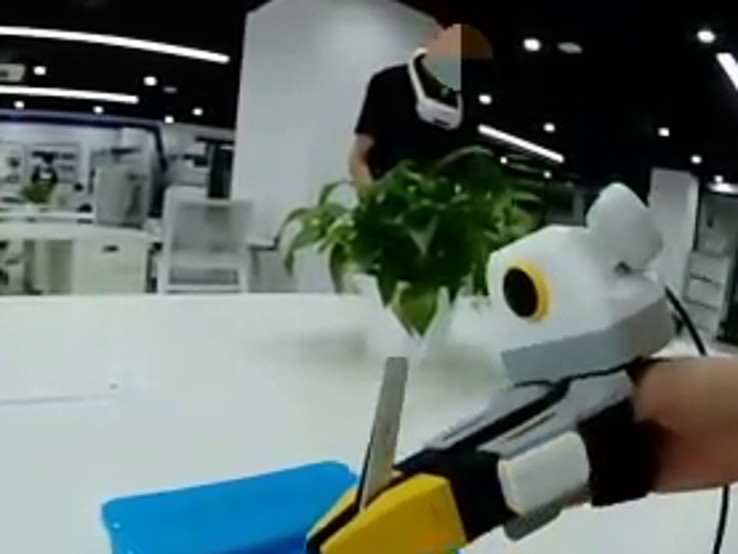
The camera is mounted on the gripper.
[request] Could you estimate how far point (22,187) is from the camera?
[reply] 446.9 cm
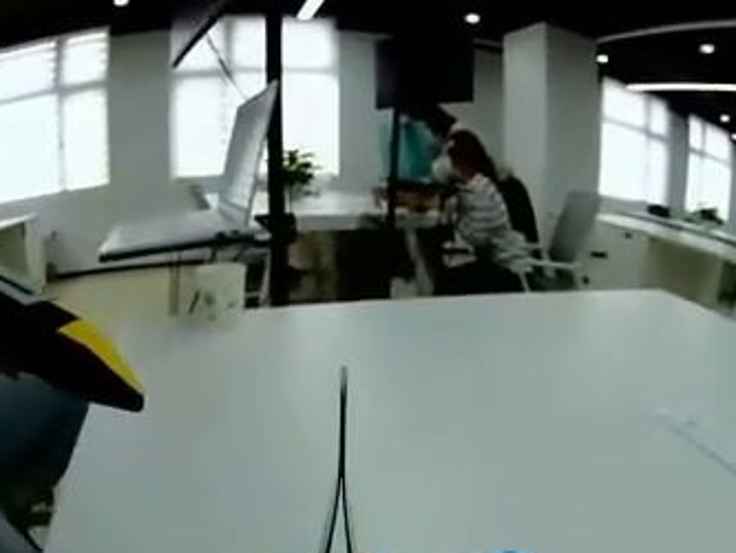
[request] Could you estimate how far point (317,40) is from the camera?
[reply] 411.1 cm
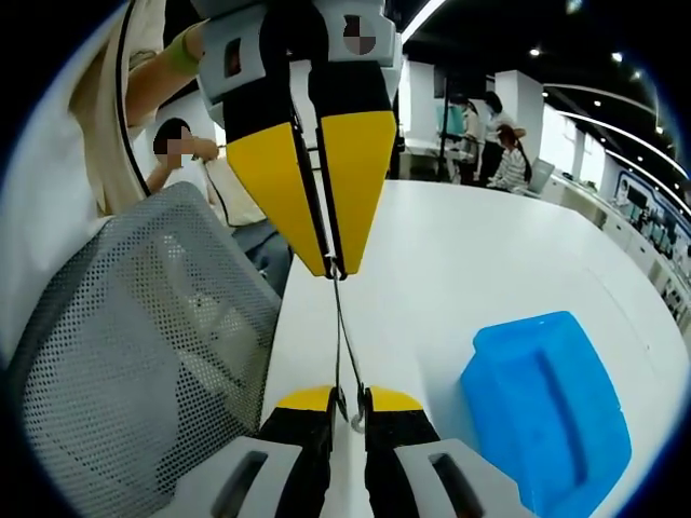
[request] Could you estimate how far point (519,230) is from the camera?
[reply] 37.8 cm
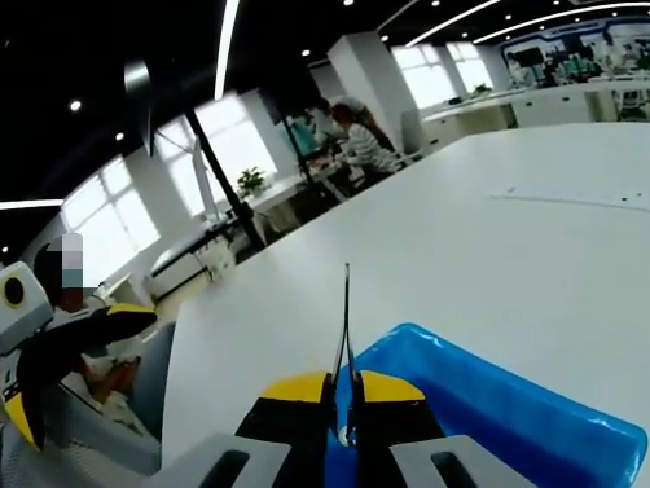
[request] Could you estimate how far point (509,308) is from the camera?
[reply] 18.8 cm
